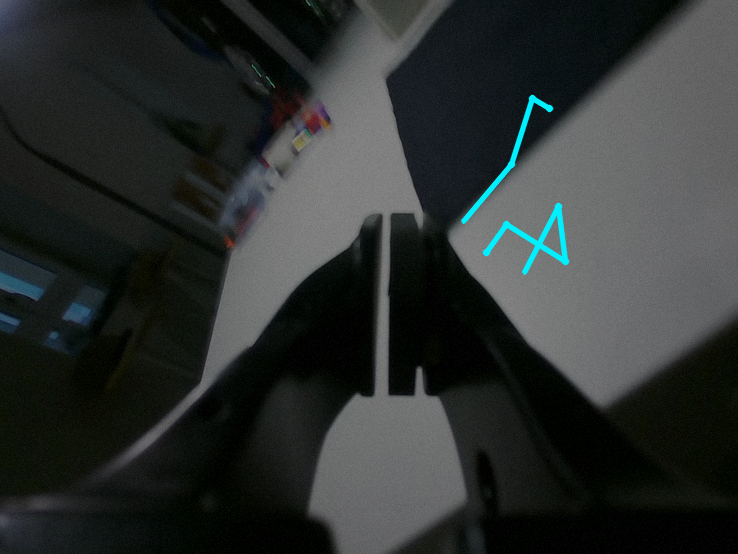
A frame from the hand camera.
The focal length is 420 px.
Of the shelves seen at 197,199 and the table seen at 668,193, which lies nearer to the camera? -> table
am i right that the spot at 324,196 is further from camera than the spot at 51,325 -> no
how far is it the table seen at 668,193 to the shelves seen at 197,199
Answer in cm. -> 342
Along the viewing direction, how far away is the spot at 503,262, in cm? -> 31
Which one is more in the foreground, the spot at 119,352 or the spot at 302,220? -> spot at 302,220
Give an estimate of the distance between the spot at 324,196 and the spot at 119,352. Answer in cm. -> 197
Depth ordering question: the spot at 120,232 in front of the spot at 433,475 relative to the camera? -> no
